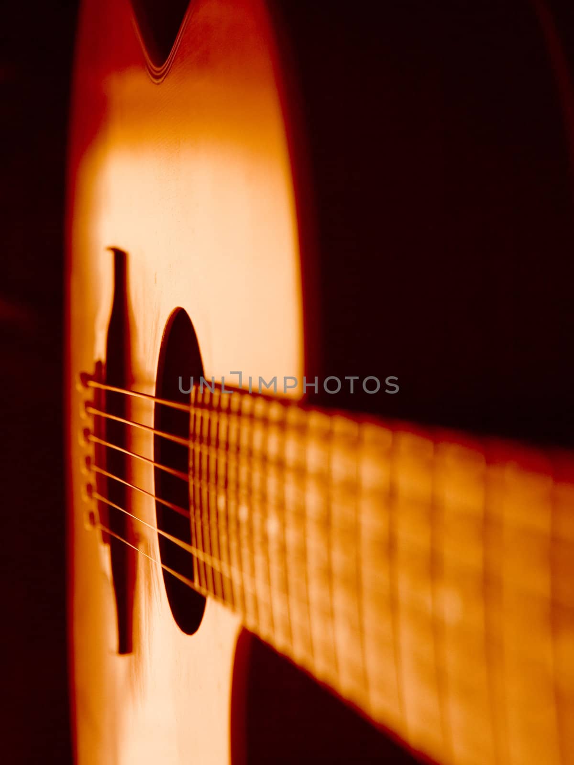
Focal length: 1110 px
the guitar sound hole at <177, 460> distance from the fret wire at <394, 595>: 16.6 cm
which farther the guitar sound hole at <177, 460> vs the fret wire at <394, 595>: The guitar sound hole
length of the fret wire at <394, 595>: 5.2 cm
